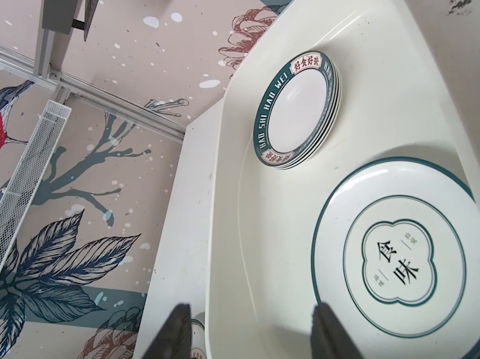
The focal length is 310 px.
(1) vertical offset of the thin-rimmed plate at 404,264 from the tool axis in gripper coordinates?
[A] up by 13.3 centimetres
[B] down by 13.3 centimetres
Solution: [B]
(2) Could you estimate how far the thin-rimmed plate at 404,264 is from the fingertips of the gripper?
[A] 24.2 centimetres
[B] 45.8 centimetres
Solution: [A]
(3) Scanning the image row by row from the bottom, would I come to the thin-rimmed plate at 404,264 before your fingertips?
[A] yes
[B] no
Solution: [B]
